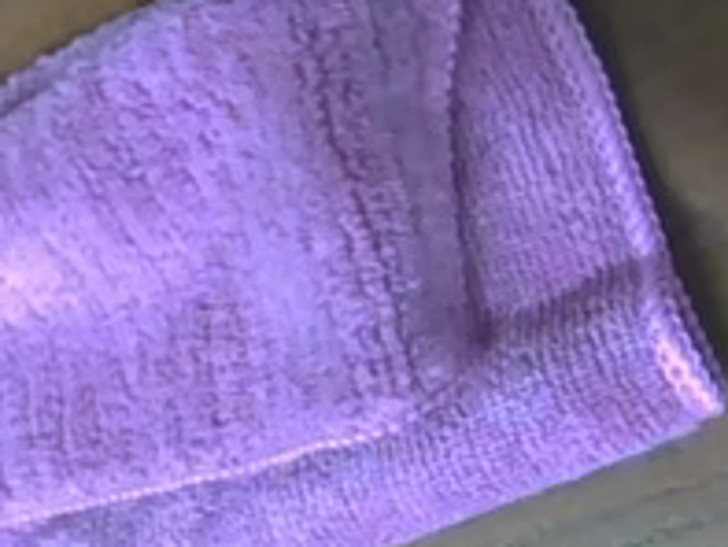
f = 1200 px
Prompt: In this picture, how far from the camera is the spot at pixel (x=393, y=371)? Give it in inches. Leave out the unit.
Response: 7.5

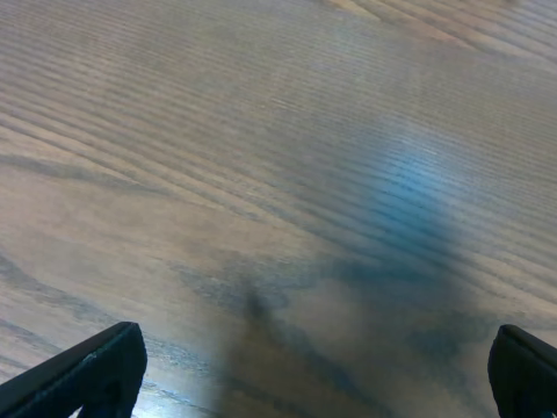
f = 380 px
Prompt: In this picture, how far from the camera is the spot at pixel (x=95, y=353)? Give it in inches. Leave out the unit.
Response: 3.2

